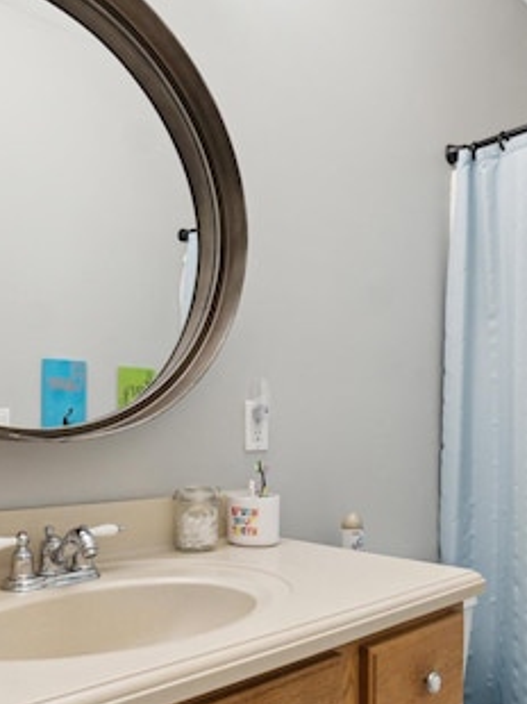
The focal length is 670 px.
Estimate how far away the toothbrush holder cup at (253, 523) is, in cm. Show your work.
Edges: (252, 493), (252, 547)
True size ≈ 10.1 cm
Size in the image = 547 - 493 = 54 px
Depth = focal length * true size / size in the image = 670 * 10.1 / 54 = 125.3 cm
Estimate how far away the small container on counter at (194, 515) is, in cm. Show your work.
Edges: (197, 485), (197, 552)
True size ≈ 11.9 cm
Size in the image = 552 - 485 = 67 px
Depth = focal length * true size / size in the image = 670 * 11.9 / 67 = 119.0 cm
